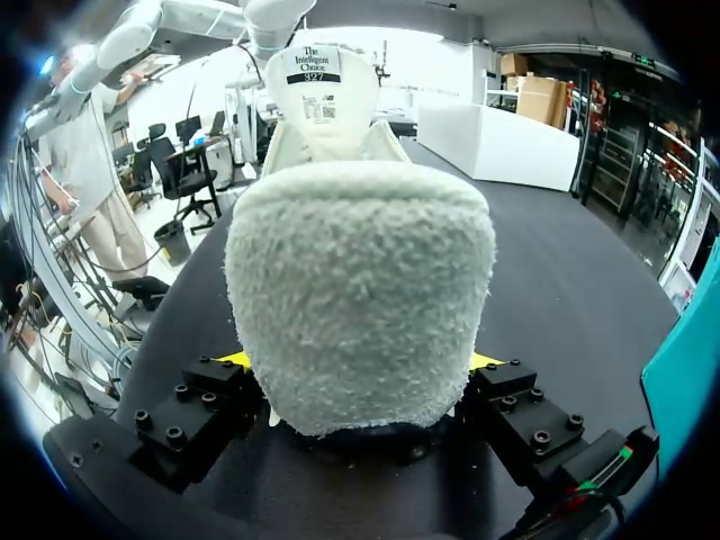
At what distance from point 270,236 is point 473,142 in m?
0.438

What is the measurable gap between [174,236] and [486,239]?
1859mm

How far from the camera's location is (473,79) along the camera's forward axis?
3339mm

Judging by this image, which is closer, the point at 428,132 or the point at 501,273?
the point at 501,273

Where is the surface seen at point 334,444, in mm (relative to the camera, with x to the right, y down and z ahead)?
(-8, 55, 57)

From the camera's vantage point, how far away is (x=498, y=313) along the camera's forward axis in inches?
5.92

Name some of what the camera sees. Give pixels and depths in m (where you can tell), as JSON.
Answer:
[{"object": "tongue", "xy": [321, 95]}, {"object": "shoe", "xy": [360, 259], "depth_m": 0.046}]

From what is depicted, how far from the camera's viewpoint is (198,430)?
0.131 ft

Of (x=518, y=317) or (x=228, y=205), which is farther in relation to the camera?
(x=228, y=205)

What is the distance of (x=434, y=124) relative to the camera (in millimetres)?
505

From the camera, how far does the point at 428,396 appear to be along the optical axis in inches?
2.30

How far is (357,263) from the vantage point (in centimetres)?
4.6

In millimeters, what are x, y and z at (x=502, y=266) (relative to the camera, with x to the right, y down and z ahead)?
(129, 0, 191)

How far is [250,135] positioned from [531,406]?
229.9cm

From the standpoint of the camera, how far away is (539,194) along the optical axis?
1.184 feet

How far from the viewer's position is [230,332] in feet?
0.462

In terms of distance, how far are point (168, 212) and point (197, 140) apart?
1.398 metres

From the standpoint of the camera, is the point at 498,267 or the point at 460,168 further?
the point at 460,168
